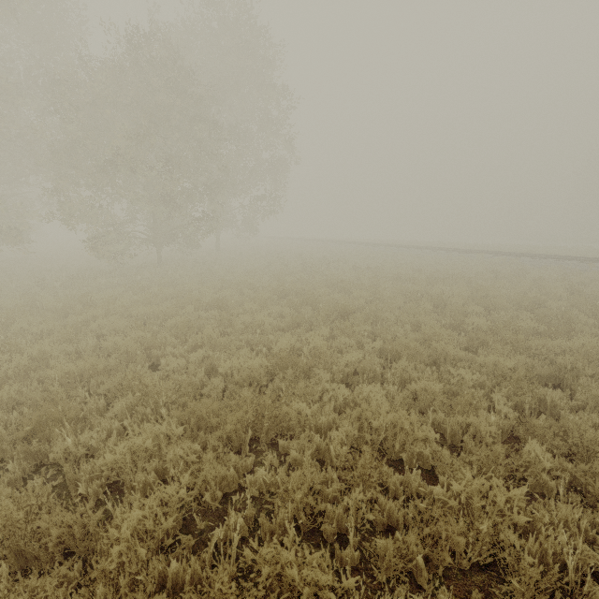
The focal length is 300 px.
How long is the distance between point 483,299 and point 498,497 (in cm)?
862

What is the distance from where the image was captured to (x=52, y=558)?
2895 millimetres

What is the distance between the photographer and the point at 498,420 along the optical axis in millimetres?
4395

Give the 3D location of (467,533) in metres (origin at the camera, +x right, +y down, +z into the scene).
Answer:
(1.64, 2.29, 2.93)

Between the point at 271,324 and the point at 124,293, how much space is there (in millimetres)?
7010

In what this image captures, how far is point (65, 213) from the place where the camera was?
579 inches

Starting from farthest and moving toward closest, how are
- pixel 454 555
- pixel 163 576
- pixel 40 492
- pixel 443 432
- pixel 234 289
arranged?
pixel 234 289
pixel 443 432
pixel 40 492
pixel 454 555
pixel 163 576

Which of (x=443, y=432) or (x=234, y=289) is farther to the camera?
(x=234, y=289)

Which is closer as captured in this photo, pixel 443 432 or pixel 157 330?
pixel 443 432

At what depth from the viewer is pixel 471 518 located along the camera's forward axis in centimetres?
313

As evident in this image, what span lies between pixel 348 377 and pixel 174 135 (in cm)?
1604

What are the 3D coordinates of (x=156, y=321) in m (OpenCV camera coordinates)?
(-4.20, 0.65, 8.80)

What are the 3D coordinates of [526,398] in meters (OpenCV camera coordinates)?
(3.73, 1.62, 4.92)

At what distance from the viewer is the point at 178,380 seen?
225 inches

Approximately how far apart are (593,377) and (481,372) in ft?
6.99

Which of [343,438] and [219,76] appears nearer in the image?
[343,438]

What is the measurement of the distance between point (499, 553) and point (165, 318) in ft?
29.9

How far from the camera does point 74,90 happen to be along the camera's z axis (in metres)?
13.6

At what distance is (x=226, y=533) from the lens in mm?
3082

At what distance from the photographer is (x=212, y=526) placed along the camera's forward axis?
3.25 m

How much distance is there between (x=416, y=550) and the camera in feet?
9.08

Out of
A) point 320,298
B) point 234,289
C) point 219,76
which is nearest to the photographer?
point 320,298

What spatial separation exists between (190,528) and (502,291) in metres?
13.9
